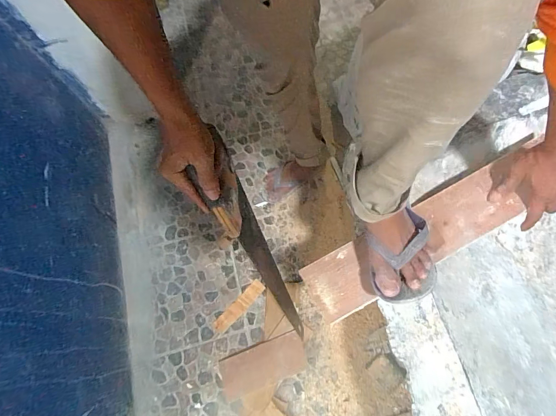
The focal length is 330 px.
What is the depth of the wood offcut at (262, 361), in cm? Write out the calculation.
Opposite edges: (221, 381), (305, 348)
Real size ≈ 25.2 cm
Size in the image = sqrt((305 - 221)^2 + (381 - 348)^2) = 90 px
Depth = focal length * real size / size in the image = 330 * 25.2 / 90 = 92.4 cm
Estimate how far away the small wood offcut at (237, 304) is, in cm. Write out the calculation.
Opposite edges: (262, 283), (214, 332)
Real size ≈ 20.8 cm
Size in the image = sqrt((262 - 214)^2 + (332 - 283)^2) = 69 px
Depth = focal length * real size / size in the image = 330 * 20.8 / 69 = 99.5 cm
